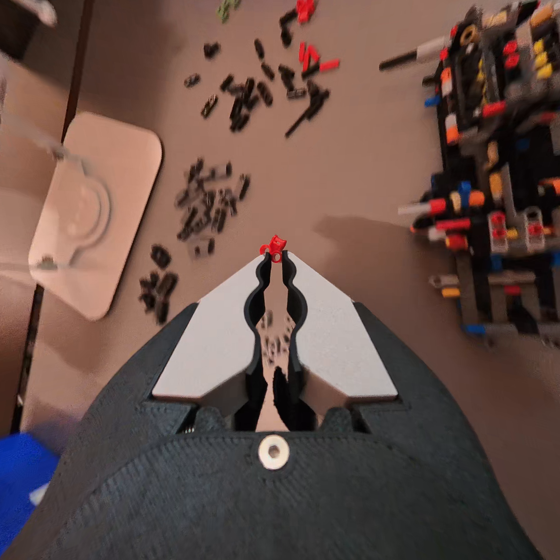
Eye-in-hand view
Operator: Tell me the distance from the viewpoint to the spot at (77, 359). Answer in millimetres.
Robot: 296
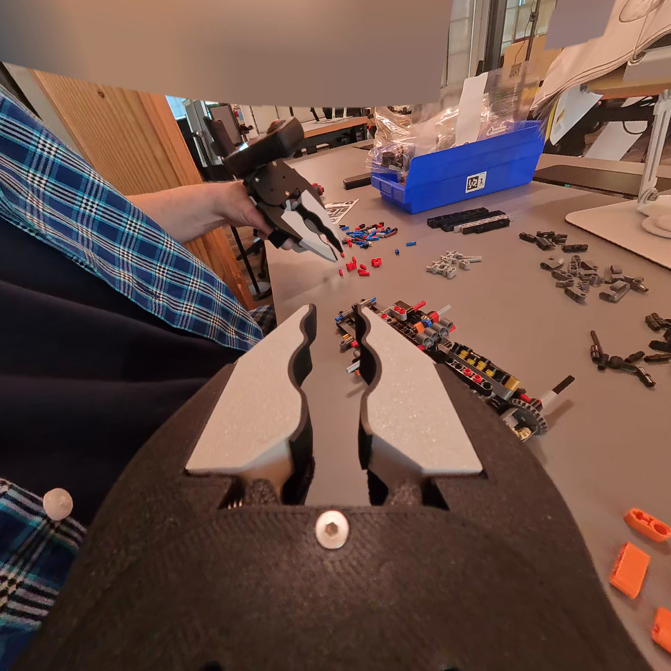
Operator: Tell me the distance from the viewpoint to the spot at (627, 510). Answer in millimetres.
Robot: 155
